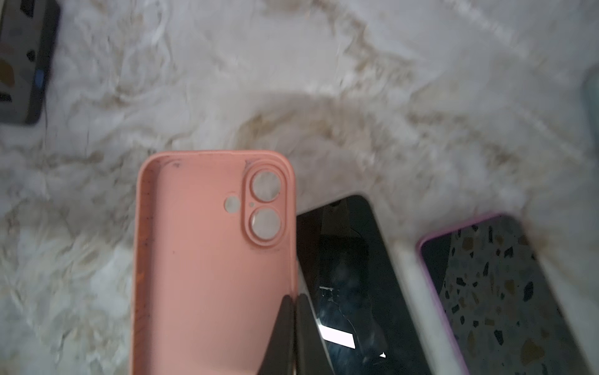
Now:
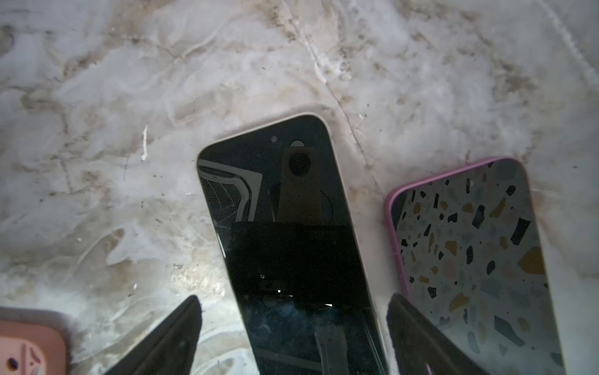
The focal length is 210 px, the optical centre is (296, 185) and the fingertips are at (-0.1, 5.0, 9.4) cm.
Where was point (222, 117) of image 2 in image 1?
[300, 195]
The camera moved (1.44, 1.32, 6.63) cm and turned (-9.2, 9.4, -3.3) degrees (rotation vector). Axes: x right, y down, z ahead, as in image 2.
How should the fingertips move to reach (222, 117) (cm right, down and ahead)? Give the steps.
In image 1: (300, 195)
Lens distortion: small
Corrected for the turn = (300, 195) rotated by (9.2, -9.4, 3.3) degrees = (266, 160)
Parallax in x = 266 - 222 = 44 px
Pixels from centre = 266 - 296 = -30 px
Depth = (focal length * move right - pixels from centre * move ahead) / parallax = (210 * 1.44 - (-30) * 6.63) / 44 = (302.4 - (-198.9)) / 44 = 501.3 / 44 = 11.4 cm
Right of the camera ~ -4.0 cm
Down from the camera ~ -3.5 cm
Offset = (right, down, depth) - fingertips = (-4.0, -3.5, 11.4) - (-0.1, 5.0, 9.4) = (-3.9, -8.5, 2.0) cm
Between the fingers? no
